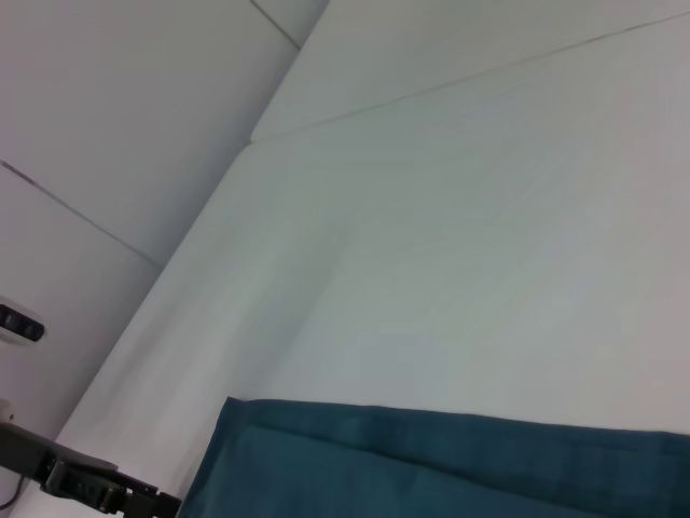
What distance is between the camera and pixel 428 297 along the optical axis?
44.0 cm

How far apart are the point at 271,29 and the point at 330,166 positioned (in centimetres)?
40.7

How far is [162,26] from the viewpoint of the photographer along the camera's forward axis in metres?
0.900

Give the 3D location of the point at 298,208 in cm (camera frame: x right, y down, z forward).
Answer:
(-5.6, -5.5, 68.3)

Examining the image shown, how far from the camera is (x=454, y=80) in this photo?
0.590 meters

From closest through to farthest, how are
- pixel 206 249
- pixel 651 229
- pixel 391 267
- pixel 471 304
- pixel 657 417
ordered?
1. pixel 657 417
2. pixel 651 229
3. pixel 471 304
4. pixel 391 267
5. pixel 206 249

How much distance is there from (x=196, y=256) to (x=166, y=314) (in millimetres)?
83

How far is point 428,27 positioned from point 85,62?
45.1 centimetres

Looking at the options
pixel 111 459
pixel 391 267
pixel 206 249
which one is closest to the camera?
pixel 391 267

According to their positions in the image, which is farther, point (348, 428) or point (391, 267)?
point (391, 267)

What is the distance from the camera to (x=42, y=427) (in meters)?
0.852

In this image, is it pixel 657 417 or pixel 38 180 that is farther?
pixel 38 180

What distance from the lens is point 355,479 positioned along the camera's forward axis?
1.254 ft

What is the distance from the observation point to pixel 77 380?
878 mm

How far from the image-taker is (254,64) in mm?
980

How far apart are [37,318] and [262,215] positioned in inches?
13.53

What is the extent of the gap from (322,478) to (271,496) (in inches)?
1.82

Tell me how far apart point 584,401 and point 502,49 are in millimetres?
351

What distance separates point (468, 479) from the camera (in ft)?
1.065

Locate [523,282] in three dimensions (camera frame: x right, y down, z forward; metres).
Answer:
(0.101, 0.012, 0.385)

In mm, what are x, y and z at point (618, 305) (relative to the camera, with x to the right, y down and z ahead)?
(133, 22, 329)

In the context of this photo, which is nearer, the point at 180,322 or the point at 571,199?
the point at 571,199

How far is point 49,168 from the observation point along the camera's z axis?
2.760 ft
